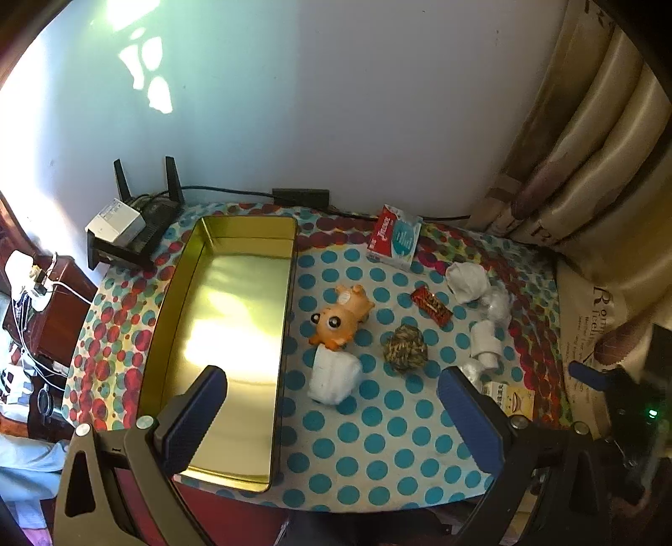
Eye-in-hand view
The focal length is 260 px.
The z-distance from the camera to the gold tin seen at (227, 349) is 29.0 cm.
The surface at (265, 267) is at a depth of 35.7 cm.
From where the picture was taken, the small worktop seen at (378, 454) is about 24.0 cm away.
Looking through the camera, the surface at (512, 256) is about 41.7 cm away.
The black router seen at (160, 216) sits 36.3 cm from the camera.
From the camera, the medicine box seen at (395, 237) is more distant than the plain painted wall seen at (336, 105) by 8.8 cm.
